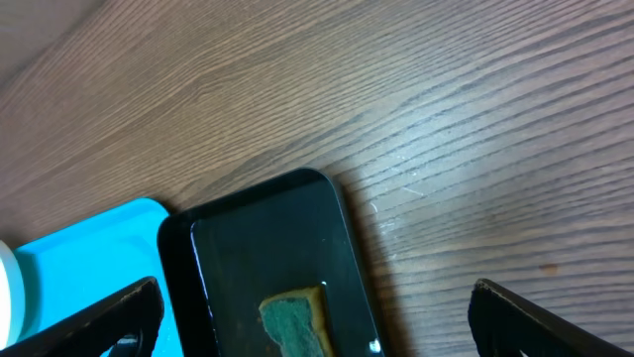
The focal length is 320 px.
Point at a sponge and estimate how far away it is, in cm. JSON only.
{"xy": [293, 308], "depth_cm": 25.5}
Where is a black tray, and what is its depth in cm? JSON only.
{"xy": [261, 243], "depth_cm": 30.1}
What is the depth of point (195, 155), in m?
0.337
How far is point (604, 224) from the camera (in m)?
0.204
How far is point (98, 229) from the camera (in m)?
0.394
